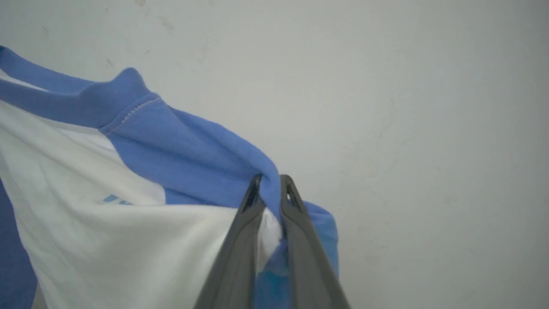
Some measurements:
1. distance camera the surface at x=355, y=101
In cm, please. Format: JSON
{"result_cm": 31.1}
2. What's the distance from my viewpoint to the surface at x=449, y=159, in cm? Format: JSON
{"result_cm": 30.0}
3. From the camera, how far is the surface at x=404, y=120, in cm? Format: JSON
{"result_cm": 30.7}
